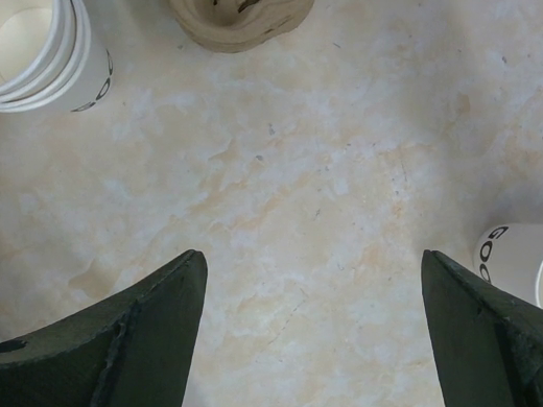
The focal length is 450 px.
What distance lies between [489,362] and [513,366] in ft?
0.037

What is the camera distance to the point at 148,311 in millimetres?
101

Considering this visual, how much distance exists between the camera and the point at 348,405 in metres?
0.406

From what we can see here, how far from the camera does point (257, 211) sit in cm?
38.6

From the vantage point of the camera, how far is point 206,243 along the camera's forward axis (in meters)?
0.385

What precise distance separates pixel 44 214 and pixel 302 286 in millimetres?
217

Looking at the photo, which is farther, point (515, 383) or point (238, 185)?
point (238, 185)

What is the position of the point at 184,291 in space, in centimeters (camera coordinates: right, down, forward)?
(-2.4, 2.4, 12.6)

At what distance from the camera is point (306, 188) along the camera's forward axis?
0.388 metres

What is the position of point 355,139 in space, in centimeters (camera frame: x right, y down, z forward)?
(7.4, -5.6, 38.8)

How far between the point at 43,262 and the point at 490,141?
0.397 meters

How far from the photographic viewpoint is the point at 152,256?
38.2 centimetres

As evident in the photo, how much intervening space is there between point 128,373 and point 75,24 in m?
0.214

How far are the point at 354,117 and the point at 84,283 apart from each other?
26.3 cm

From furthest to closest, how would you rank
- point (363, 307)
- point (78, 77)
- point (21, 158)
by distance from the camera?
point (363, 307)
point (21, 158)
point (78, 77)

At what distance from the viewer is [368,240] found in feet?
1.298

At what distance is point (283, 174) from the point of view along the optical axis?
386mm

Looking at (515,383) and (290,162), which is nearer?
(515,383)

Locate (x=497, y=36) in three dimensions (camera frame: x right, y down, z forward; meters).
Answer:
(0.206, -0.153, 0.391)

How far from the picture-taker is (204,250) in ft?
1.263

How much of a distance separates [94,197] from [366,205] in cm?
22.5

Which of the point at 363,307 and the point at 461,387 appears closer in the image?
the point at 461,387

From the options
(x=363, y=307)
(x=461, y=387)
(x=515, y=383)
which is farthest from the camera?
(x=363, y=307)
